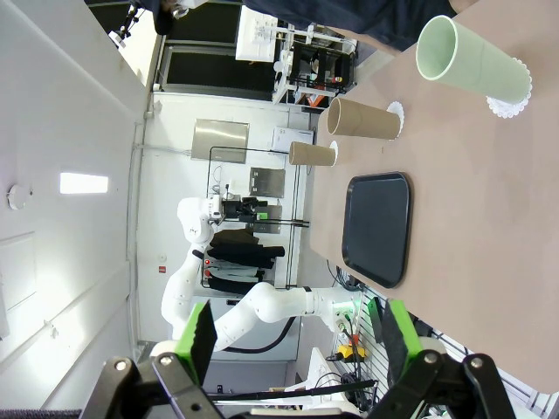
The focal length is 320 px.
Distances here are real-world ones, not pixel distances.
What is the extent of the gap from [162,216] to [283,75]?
2784 mm

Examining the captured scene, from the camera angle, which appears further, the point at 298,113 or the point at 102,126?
the point at 298,113

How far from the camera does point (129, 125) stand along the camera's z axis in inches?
152.55

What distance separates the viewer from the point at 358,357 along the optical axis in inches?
40.80

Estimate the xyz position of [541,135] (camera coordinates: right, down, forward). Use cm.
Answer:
(35.1, -11.1, 30.2)

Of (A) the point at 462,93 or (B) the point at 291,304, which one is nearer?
(A) the point at 462,93

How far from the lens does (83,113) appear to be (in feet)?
8.184

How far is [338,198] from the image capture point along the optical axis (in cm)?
105.4

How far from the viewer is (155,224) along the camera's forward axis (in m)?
4.575

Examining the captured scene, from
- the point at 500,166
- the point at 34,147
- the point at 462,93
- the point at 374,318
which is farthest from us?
the point at 34,147

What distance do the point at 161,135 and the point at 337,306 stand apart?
4233mm

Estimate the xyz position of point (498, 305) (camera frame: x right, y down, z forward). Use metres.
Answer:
(0.322, 0.129, 0.369)

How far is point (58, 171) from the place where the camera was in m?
2.201

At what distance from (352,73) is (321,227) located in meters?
2.630

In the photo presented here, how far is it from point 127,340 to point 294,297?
166.76 inches

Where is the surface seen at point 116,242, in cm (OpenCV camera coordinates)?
(-220.8, 32.6, 380.9)

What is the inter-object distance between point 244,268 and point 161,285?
143.1cm

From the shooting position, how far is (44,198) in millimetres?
2019

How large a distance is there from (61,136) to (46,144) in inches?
9.78

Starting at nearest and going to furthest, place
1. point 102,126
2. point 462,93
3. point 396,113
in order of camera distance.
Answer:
point 462,93, point 396,113, point 102,126

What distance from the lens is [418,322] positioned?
762mm

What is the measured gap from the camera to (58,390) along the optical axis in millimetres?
1987

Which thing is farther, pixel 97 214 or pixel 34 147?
pixel 97 214
